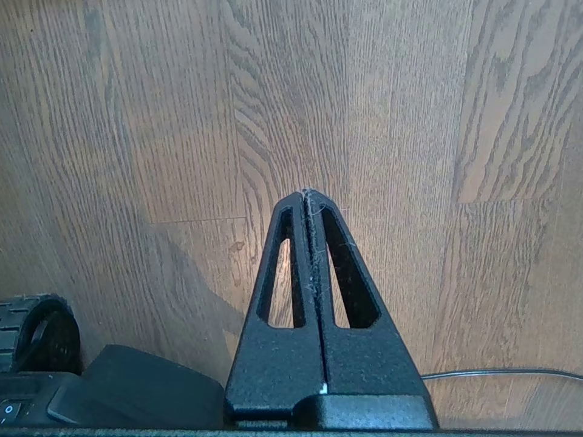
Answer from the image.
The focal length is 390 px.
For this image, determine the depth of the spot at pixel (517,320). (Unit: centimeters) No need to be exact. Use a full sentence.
The spot at pixel (517,320) has a depth from the camera of 54 cm.
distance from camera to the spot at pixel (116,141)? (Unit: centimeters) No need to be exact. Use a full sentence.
The spot at pixel (116,141) lies at roughly 44 cm from the camera.
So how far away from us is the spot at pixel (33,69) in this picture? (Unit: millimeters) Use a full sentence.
From the viewpoint of this photo, the spot at pixel (33,69) is 404 mm away.
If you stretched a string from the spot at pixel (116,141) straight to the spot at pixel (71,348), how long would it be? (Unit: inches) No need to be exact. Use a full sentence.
From the spot at pixel (116,141) to the spot at pixel (71,348) it is 11 in.
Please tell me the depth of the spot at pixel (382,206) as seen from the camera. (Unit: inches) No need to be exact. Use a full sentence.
The spot at pixel (382,206) appears at a camera distance of 19 in.
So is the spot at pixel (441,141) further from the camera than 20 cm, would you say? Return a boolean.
true
